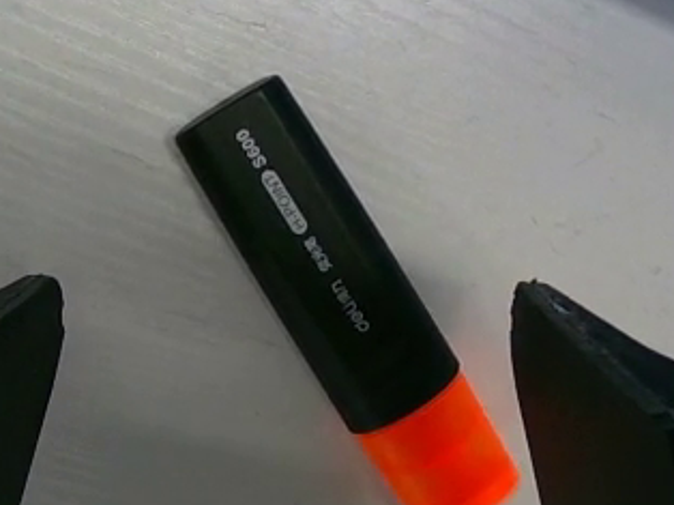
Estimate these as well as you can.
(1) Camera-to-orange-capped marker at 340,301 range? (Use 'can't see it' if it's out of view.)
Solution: Close to 16.8 centimeters.
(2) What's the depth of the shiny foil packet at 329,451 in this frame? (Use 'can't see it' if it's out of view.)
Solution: can't see it
